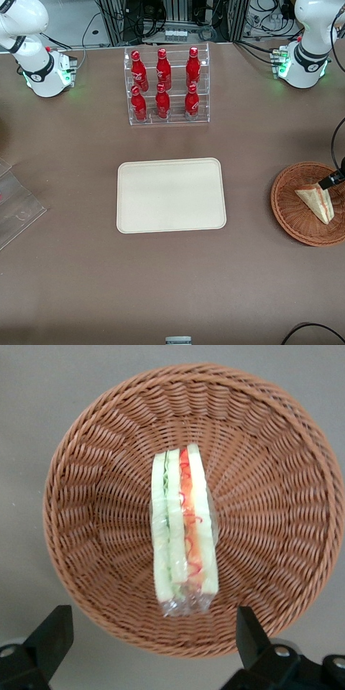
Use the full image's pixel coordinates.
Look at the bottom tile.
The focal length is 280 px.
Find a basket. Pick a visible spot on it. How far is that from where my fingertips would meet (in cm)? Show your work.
Where the fingertips would meet: at (156, 610), depth ≈ 16.3 cm
Basket: at (268, 503), depth ≈ 30.1 cm
Ahead = object depth − fingertip depth = 30.1 − 16.3 = 13.8 cm
Right of the fingertips ≈ 11.1 cm
Down from the fingertips ≈ -7.2 cm
Total distance = √(ahead² + right² + down²) = √(13.8² + 11.1² + (-7.2)²) = 19.1 cm
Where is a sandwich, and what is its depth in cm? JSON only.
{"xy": [183, 531], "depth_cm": 22.3}
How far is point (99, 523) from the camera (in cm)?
31.9
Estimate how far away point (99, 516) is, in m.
0.32
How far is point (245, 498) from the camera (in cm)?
29.9
